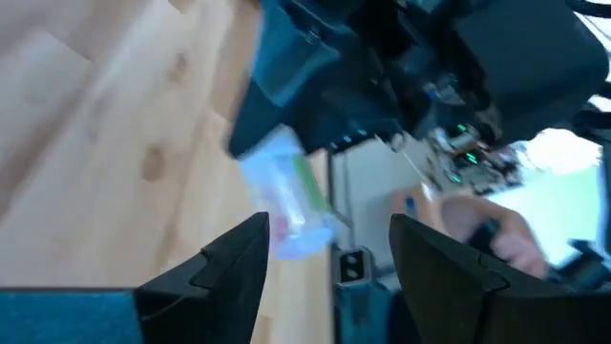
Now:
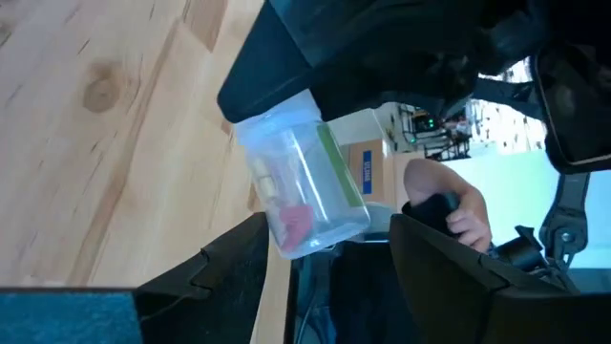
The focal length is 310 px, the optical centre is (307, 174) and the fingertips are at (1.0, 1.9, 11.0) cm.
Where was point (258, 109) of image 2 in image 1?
[250, 144]
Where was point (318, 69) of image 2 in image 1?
[286, 110]
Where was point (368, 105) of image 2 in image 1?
[345, 135]
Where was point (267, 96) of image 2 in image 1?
[257, 135]
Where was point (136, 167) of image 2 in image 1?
[184, 219]
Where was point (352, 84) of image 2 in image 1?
[325, 120]
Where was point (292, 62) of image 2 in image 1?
[269, 108]
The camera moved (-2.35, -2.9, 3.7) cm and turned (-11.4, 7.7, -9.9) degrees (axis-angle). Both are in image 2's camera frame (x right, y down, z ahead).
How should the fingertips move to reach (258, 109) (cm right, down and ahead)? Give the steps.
Same point in image 1: (250, 144)
Lens distortion: small
Without the rotation = (250, 144) rotated by (11.4, -7.7, 9.9) degrees = (214, 64)
Shift in y = 64 − 109 = -45 px
Pixels from centre = 64 − 174 = -110 px
Depth = (focal length × move down − pixels from centre × move ahead) ÷ shift = (310 × (-2.9) − (-110) × 3.7) ÷ (-45) = (-899 − (-407)) ÷ (-45) = -492 ÷ (-45) = 10.9 cm
Right of the camera = (x − centre x) × depth ÷ focal length = (258 − 307) × 10.9 ÷ 310 = -1.7 cm
Down from the camera = (y − centre y) × depth ÷ focal length = (109 − 174) × 10.9 ÷ 310 = -2.3 cm
From the fingertips = (right, down, depth) − fingertips = (-1.7, -2.3, 10.9) − (1.0, 1.9, 11.0) = (-2.7, -4.2, -0.1) cm
Between the fingers? no
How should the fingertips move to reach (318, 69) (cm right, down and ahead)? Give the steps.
Same point in image 1: (286, 110)
Lens distortion: small
Without the rotation = (286, 110) rotated by (11.4, -7.7, 9.9) degrees = (259, 34)
Shift in x = 259 − 318 = -59 px
Pixels from centre = 259 − 307 = -48 px
Depth = (focal length × move right − pixels from centre × move ahead) ÷ shift = (310 × (-2.35) − (-48) × 3.7) ÷ (-59) = (-728.5 − (-177.6)) ÷ (-59) = -550.9 ÷ (-59) = 9.3 cm
Right of the camera = (x − centre x) × depth ÷ focal length = (318 − 307) × 9.3 ÷ 310 = 0.3 cm
Down from the camera = (y − centre y) × depth ÷ focal length = (69 − 174) × 9.3 ÷ 310 = -3.2 cm
From the fingertips = (right, down, depth) − fingertips = (0.3, -3.2, 9.3) − (1.0, 1.9, 11.0) = (-0.7, -5.1, -1.7) cm
Between the fingers? no
